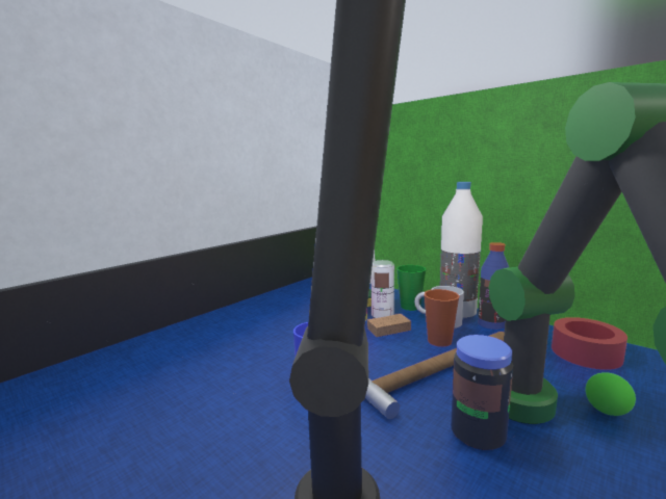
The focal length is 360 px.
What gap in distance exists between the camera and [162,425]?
0.520m

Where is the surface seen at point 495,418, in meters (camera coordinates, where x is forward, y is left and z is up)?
(0.440, -0.198, -0.206)

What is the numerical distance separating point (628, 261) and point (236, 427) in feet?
3.350

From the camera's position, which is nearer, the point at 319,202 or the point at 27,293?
the point at 319,202

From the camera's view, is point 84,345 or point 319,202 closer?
point 319,202

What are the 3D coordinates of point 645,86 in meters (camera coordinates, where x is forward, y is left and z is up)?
(0.326, -0.282, 0.147)

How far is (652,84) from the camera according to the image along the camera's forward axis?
337 mm

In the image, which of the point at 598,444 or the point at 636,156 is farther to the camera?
the point at 598,444

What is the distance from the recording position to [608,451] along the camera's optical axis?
0.448 m

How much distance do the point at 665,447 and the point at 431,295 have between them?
0.393m

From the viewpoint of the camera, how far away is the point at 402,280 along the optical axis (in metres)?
0.884

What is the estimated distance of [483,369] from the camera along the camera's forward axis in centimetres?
43.2

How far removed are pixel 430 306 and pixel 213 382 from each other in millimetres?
420

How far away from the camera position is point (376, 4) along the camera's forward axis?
0.796ft

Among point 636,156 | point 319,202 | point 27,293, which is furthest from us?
point 27,293

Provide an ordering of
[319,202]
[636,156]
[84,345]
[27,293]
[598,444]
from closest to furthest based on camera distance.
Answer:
1. [319,202]
2. [636,156]
3. [598,444]
4. [27,293]
5. [84,345]

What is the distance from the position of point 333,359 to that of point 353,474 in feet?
0.431

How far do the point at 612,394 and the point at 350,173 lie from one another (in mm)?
498

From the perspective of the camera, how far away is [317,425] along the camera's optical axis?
32.5 cm

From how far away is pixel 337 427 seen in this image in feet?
1.051

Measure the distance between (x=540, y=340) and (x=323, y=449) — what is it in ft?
1.102

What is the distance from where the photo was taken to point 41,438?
0.503 m

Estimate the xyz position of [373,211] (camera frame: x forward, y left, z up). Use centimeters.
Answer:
(28.4, -3.1, 3.0)
